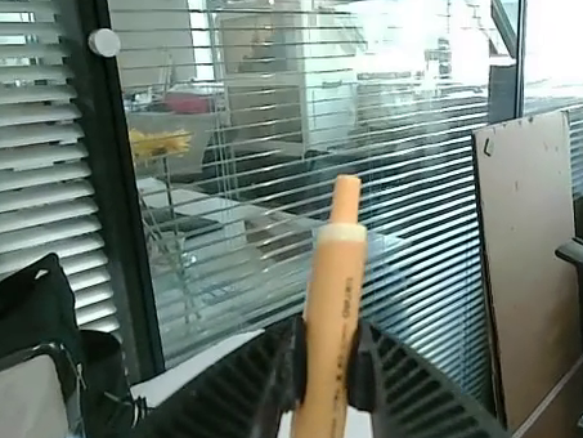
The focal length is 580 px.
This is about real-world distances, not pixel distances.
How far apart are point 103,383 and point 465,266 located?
865 millimetres

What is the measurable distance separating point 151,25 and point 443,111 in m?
0.589

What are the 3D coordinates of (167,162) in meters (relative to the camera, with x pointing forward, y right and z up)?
(0.782, -0.160, 0.073)

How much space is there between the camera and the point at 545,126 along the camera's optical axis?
1.176 meters

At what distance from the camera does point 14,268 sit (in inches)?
26.88

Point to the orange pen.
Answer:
(339, 255)

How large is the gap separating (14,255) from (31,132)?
5.43 inches

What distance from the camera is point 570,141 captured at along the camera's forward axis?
1.287 meters

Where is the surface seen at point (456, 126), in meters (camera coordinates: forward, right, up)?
(1.133, 0.326, 0.183)

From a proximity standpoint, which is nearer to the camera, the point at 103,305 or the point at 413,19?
the point at 103,305

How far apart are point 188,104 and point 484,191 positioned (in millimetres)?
566

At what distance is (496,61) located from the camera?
45.29 inches

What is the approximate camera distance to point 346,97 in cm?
95.2

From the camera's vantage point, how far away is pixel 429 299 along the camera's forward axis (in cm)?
117.3

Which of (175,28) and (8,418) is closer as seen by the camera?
(8,418)

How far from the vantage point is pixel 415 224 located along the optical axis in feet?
3.639

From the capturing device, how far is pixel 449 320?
122.3 cm

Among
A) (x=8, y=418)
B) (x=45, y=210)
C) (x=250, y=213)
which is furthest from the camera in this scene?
(x=250, y=213)
